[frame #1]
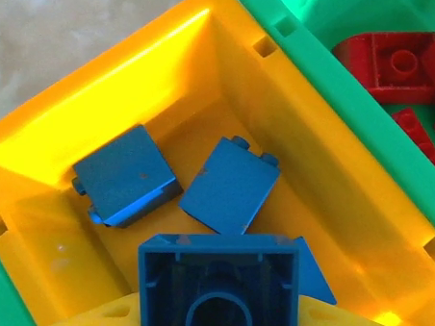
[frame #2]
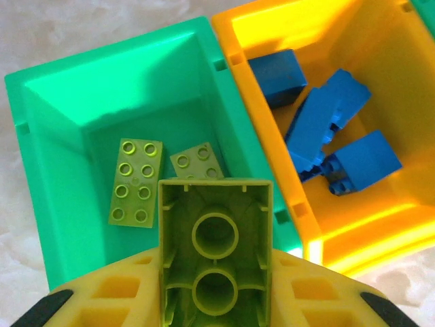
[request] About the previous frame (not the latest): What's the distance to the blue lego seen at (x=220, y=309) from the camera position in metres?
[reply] 0.077 meters or so.
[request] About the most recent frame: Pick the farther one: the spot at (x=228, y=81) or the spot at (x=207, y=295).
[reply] It's the spot at (x=228, y=81).
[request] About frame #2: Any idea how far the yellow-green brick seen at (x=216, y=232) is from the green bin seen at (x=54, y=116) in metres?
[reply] I'd say 0.142 meters.
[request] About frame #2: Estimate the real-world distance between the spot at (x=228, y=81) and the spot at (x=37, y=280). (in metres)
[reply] That's roughly 0.199 meters.
